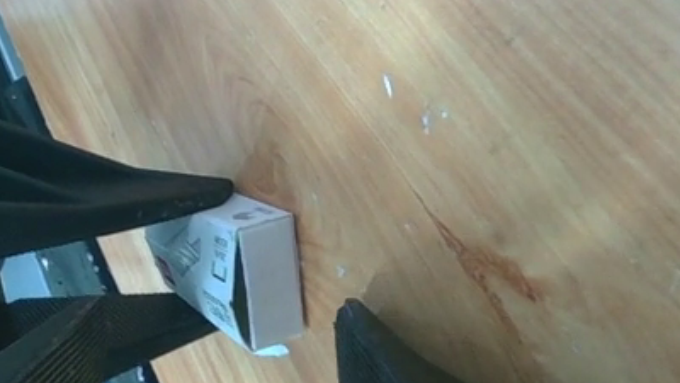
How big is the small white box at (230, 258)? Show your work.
Real span ~ 3.5 cm
Endpoints: (212, 210), (264, 347)
Span in the image = sqrt((264 - 212)**2 + (347 - 210)**2) = 147 px
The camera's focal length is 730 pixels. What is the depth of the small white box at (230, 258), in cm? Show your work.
Distance from the camera = focal length * real span / span in the image = 730 * 3.5 / 147 = 17.4 cm
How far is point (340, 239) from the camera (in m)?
0.15
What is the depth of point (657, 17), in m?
0.08
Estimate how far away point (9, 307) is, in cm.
21.7
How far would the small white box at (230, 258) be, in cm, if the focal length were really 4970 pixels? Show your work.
Distance from the camera = focal length * real span / span in the image = 4970 * 3.5 / 147 = 118.3 cm
